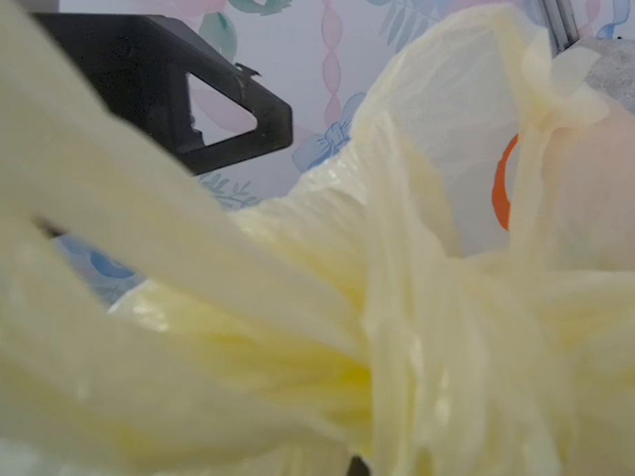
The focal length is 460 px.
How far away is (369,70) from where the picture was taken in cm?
63.8

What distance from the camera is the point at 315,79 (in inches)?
24.77

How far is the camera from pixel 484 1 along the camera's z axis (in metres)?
0.63

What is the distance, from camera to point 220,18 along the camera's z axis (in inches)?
22.73

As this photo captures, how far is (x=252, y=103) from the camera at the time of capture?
0.17 metres

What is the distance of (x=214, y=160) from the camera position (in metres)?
0.19

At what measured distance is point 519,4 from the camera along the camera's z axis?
63.8 centimetres

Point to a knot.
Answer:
(451,389)

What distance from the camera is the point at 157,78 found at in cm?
19.2
